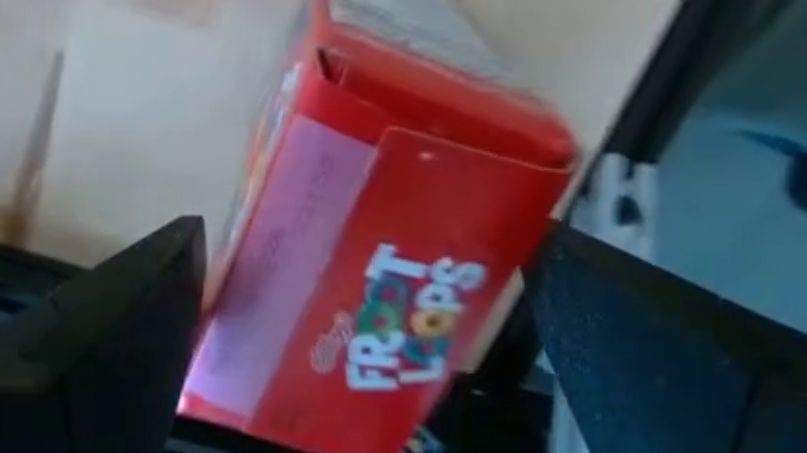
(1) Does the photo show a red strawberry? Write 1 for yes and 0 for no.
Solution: 0
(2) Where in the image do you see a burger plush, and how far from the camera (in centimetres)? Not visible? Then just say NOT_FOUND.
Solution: NOT_FOUND
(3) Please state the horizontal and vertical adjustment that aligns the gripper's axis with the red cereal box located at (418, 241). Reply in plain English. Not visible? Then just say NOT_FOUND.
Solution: The lateral and vertical move bringing the gripper in line with the red cereal box located at (418, 241) is 0.6 cm right and 0.8 cm up.
